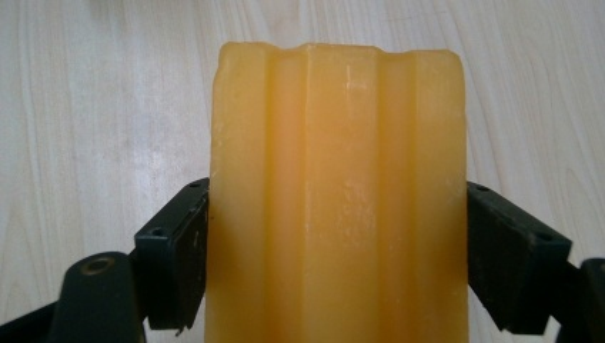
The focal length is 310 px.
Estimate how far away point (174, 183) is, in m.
0.192
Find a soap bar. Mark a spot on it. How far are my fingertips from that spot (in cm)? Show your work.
Where the fingertips would meet: at (326, 189), depth ≈ 11.2 cm
Soap bar: at (337, 229), depth ≈ 7.6 cm
Ahead = object depth - fingertip depth = 7.6 - 11.2 = -3.6 cm
Right of the fingertips ≈ 0.0 cm
Down from the fingertips ≈ 0.8 cm
Total distance = √(ahead² + right² + down²) = √((-3.6)² + 0.0² + 0.8²) = 3.7 cm
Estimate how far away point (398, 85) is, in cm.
8.1
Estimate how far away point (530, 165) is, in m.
0.211
